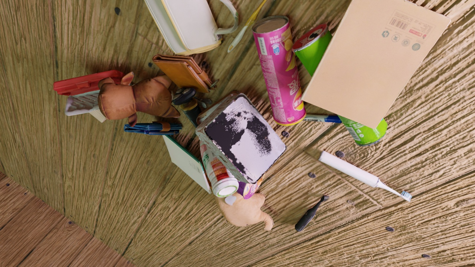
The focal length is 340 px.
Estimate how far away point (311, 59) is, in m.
0.59
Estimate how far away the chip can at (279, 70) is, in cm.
67.0
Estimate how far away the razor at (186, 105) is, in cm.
87.4
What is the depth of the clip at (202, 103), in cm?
88.4
